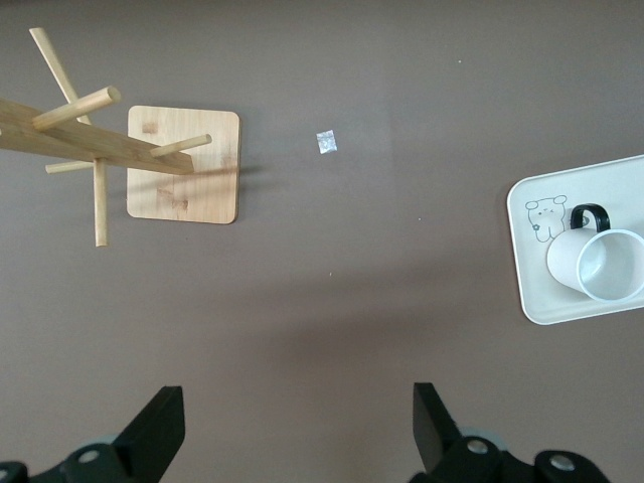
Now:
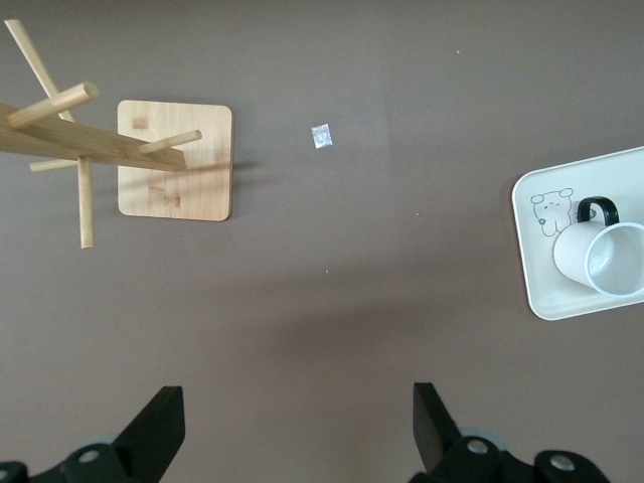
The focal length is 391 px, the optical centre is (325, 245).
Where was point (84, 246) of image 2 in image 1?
[98, 244]
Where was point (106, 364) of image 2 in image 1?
[111, 362]
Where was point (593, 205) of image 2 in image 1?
[585, 212]
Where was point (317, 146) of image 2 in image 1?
[322, 151]
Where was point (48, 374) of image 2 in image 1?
[54, 371]
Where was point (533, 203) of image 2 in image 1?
[528, 209]
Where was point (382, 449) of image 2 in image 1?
[380, 449]
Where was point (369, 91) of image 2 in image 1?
[371, 100]
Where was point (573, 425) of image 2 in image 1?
[567, 427]
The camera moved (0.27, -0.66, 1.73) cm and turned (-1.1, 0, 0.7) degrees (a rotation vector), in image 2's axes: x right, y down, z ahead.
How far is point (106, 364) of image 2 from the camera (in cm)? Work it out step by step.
In image 1: (111, 362)
Lens distortion: small
Without the rotation = (111, 362) rotated by (1.1, 0, -0.7) degrees = (114, 356)
Shift in x = 114 - 106 = 8 px, too small to triangulate
Estimated depth ~ 59.6 cm
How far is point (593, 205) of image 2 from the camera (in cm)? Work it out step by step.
In image 1: (585, 212)
Lens distortion: small
Without the rotation = (585, 212) rotated by (1.1, 0, -0.7) degrees = (585, 201)
Shift in x = 585 - 593 = -8 px, too small to triangulate
Estimated depth ~ 54.2 cm
